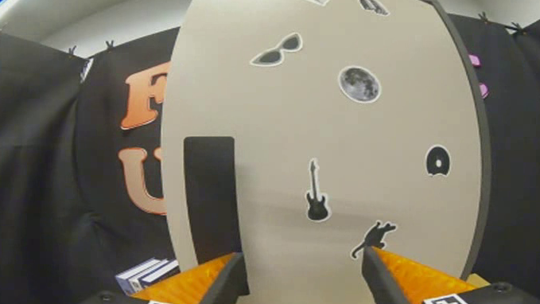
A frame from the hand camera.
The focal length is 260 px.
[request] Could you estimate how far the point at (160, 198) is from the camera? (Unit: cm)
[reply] about 84.3cm
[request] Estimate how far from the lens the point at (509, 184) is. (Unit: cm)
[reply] about 60.3cm
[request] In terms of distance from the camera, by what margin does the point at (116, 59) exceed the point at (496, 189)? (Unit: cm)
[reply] about 36.0cm
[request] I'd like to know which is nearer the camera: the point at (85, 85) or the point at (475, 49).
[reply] the point at (475, 49)
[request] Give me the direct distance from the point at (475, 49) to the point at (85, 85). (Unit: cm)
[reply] about 165.8cm
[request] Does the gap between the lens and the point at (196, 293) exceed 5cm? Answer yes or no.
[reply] yes
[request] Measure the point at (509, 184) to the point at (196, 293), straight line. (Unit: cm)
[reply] about 98.6cm
